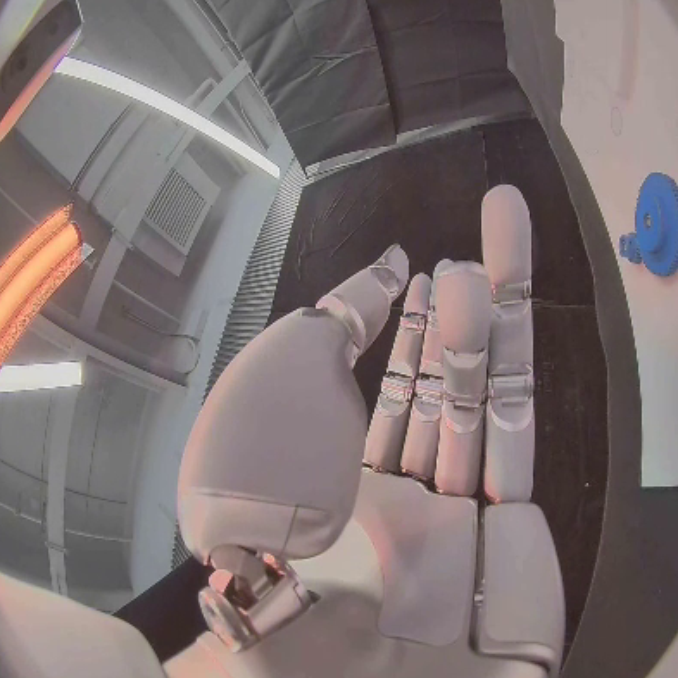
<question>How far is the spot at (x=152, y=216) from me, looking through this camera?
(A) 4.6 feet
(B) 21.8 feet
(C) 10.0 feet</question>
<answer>A</answer>
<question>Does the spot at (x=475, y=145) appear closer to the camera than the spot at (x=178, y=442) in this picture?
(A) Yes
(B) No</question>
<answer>A</answer>
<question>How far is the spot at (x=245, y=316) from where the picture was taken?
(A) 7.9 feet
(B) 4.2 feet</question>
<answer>B</answer>
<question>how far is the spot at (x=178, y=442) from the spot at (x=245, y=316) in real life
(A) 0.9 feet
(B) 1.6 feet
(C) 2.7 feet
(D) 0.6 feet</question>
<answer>C</answer>
